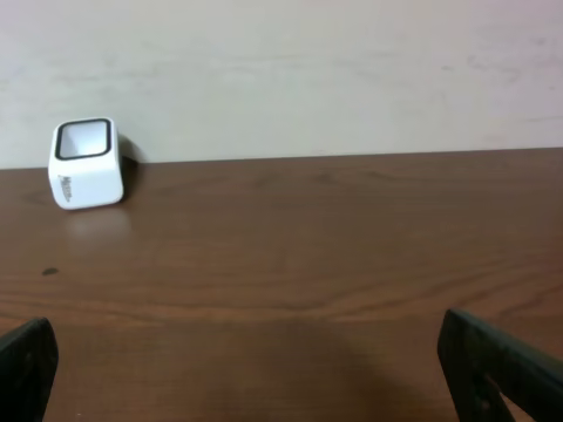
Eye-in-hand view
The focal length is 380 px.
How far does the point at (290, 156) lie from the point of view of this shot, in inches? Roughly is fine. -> Maybe 24 in.
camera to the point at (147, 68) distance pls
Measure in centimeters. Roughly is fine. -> Estimated at 52 cm.
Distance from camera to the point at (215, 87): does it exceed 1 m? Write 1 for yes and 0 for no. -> 0
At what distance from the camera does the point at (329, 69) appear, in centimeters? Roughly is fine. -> Depth: 54 cm.
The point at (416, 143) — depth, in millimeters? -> Roughly 610 mm.
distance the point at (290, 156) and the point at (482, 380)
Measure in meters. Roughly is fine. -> About 0.54 m.
